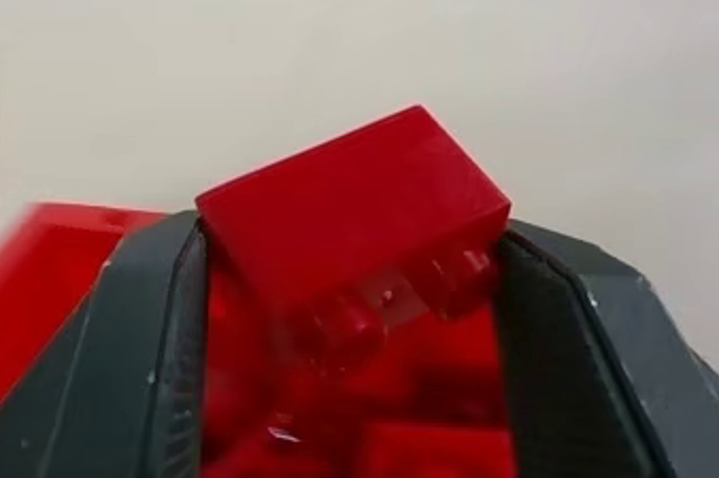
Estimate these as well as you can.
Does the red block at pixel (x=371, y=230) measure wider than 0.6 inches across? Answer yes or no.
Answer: yes
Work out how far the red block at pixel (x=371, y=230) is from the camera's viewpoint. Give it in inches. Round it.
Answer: The depth is 4 inches.
